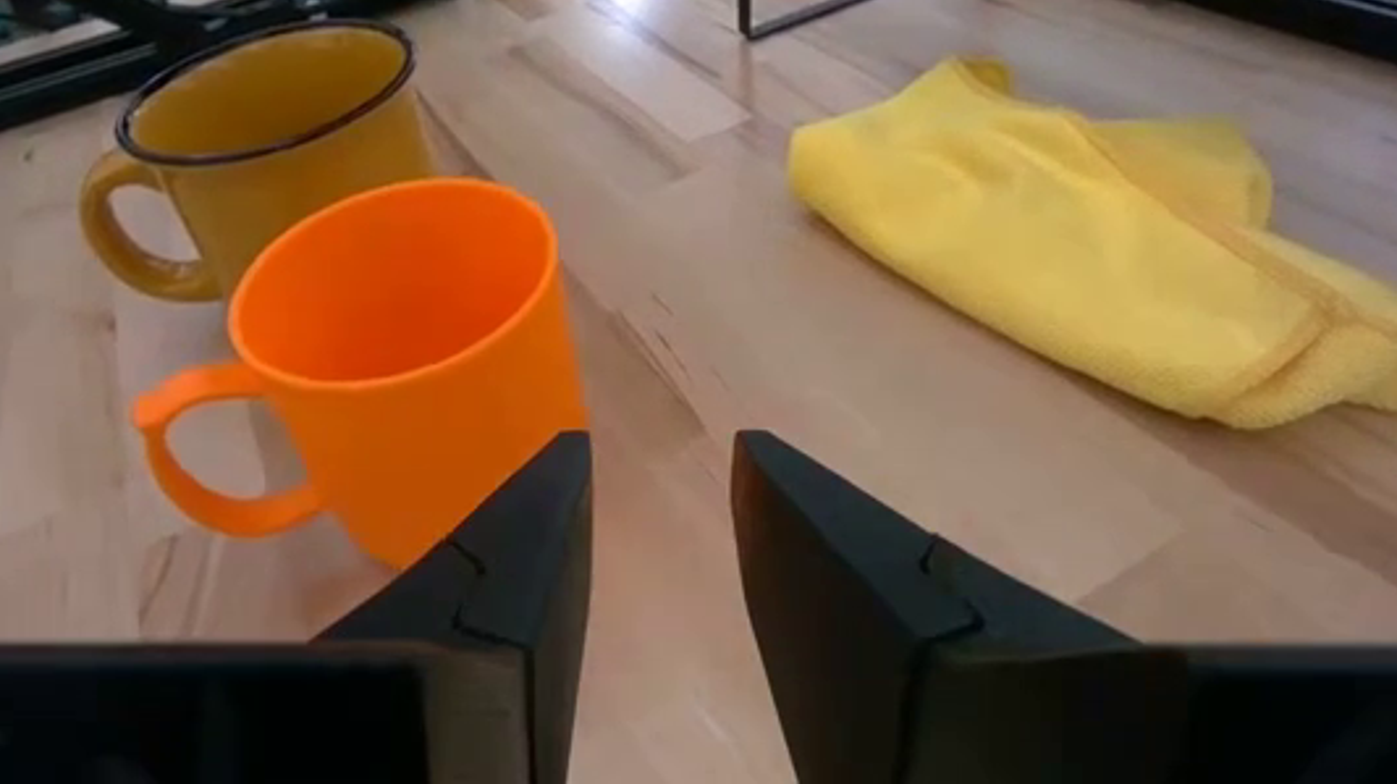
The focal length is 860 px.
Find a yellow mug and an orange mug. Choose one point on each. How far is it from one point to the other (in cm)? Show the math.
Yellow mug: at (224, 106), depth ≈ 34.5 cm
Orange mug: at (399, 334), depth ≈ 26.9 cm
Gap in the image plane ≈ 12.7 cm
Depth gap = 34.5 - 26.9 = 7.6 cm
Distance = √(gap in the image plane² + depth gap²) = √(12.7² + 7.6²) = 14.8 cm
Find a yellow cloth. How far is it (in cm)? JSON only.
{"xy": [1075, 224], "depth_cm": 29.2}
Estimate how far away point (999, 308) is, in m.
0.292
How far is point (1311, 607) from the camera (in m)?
0.217
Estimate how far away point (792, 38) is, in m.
0.502
